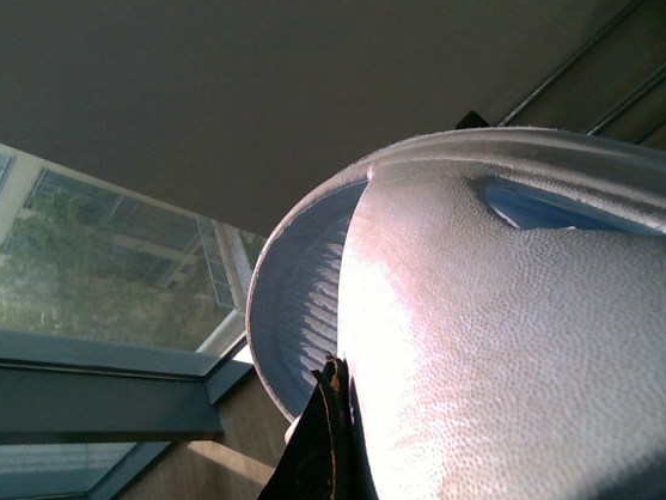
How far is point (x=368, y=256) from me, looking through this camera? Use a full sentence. Along the camera's viewing axis, point (x=368, y=256) is 98 mm out.
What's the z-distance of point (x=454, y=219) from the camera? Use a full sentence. From the lens, point (x=454, y=219) is about 85 mm away.
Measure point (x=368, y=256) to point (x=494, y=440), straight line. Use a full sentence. A straight line from point (x=368, y=256) to point (x=494, y=440) would be 46 mm long.
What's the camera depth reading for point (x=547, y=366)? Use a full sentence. In this image, the depth of point (x=547, y=366) is roughly 60 mm.
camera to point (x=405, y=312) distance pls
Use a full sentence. The photo places point (x=405, y=312) at a depth of 79 mm.
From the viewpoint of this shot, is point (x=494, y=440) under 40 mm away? No.
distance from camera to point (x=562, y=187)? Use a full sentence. The camera depth at point (x=562, y=187) is 83 mm.
